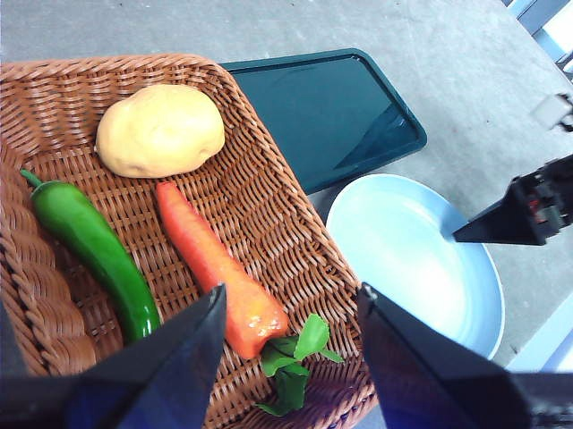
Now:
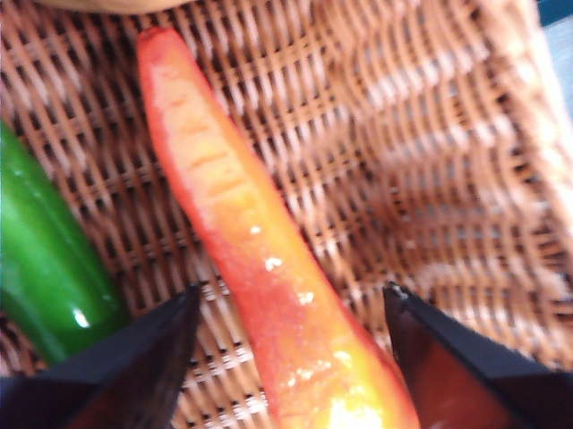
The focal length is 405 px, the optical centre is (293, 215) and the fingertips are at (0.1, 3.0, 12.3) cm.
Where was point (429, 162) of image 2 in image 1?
[272, 228]
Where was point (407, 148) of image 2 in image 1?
[263, 226]
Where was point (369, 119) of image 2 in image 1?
[246, 218]
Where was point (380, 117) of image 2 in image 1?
[251, 216]
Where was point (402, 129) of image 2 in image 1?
[260, 218]
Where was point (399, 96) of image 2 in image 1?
[257, 206]
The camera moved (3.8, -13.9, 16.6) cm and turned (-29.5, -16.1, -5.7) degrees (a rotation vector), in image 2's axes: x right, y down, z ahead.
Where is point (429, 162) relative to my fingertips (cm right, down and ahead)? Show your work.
Match in image 1: (272, 228)
Lens distortion: small
With the camera's turn undone = (272, 228) rotated by (29.5, 16.1, 5.7) degrees = (405, 2)
Shift in y = 2 - 162 = -160 px
Pixels from centre = 2 - 215 = -213 px
Depth = (focal length * move down - pixels from centre * move ahead) / shift = (405 * (-13.9) - (-213) * 16.6) / (-160) = (-5629.5 - (-3535.8)) / (-160) = -2093.7 / (-160) = 13.1 cm
Right of the camera = (x - centre x) * depth / focal length = (429 - 293) * 13.1 / 405 = 4.4 cm
Down from the camera = (y - centre y) * depth / focal length = (162 - 215) * 13.1 / 405 = -1.7 cm
Offset = (right, down, depth) - fingertips = (4.4, -1.7, 13.1) - (0.1, 3.0, 12.3) = (4.3, -4.7, 0.8) cm
Between the fingers? no
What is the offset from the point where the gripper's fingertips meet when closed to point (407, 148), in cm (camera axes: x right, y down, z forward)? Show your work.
Match in image 1: (263, 226)
Lens distortion: small
With the camera's turn undone = (263, 226) rotated by (29.5, 16.1, 5.7) degrees = (395, -1)
Shift in y = -1 - 148 = -149 px
Pixels from centre = -1 - 215 = -216 px
Depth = (focal length * move down - pixels from centre * move ahead) / shift = (405 * (-13.9) - (-216) * 16.6) / (-149) = (-5629.5 - (-3585.6)) / (-149) = -2043.9 / (-149) = 13.7 cm
Right of the camera = (x - centre x) * depth / focal length = (407 - 293) * 13.7 / 405 = 3.9 cm
Down from the camera = (y - centre y) * depth / focal length = (148 - 215) * 13.7 / 405 = -2.3 cm
Offset = (right, down, depth) - fingertips = (3.9, -2.3, 13.7) - (0.1, 3.0, 12.3) = (3.8, -5.3, 1.4) cm
Between the fingers? no
